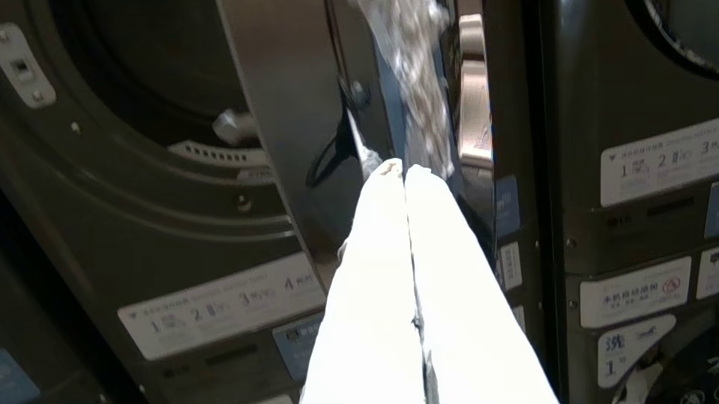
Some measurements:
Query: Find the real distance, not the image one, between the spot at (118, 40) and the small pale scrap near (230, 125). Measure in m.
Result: The segment joining the spot at (118, 40) and the small pale scrap near (230, 125) has a length of 0.152m.
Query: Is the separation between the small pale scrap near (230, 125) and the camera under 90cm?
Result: yes
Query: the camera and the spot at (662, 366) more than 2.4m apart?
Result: no
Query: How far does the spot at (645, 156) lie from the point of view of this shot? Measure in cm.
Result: The z-distance from the camera to the spot at (645, 156) is 72.3cm.
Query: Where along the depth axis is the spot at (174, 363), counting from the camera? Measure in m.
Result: The z-distance from the camera to the spot at (174, 363) is 0.707m.
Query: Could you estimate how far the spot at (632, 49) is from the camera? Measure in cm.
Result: In camera coordinates, the spot at (632, 49) has a depth of 64.5cm.
